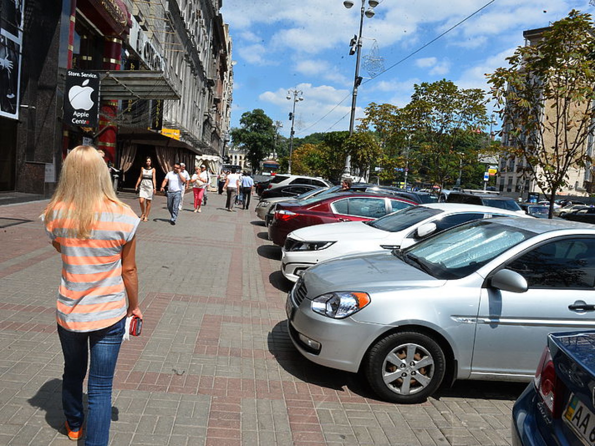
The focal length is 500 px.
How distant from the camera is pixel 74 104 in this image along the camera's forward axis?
50.6 ft

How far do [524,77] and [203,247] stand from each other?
755 cm

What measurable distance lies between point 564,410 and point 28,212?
44.1 feet

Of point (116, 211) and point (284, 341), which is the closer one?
point (116, 211)

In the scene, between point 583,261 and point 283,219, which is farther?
point 283,219

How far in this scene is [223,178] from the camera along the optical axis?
4134 cm

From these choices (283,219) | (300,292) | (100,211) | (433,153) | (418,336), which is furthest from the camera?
(433,153)

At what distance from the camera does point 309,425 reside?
11.8 ft

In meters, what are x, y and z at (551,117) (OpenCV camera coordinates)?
(19.81, -8.25, 38.72)

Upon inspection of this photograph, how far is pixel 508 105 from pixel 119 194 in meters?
17.5

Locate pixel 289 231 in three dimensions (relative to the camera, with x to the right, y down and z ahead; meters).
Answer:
(-0.16, 0.17, 9.54)

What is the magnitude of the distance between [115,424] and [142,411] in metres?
0.23

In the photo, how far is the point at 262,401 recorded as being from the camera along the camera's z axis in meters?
3.88

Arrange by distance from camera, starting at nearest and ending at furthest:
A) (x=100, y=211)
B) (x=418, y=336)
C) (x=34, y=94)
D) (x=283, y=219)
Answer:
(x=100, y=211) → (x=418, y=336) → (x=283, y=219) → (x=34, y=94)

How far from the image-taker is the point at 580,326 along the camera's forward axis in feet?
13.3

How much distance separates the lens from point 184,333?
521 centimetres

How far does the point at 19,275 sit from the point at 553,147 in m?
10.5

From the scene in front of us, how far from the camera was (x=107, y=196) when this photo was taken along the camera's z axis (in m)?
2.67

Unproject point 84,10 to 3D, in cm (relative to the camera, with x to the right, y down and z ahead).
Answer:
(-756, -754, 1761)

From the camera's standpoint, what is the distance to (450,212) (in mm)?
7578

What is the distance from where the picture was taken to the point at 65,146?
1688cm

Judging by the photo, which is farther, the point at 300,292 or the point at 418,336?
the point at 300,292

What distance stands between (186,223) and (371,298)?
11813 mm
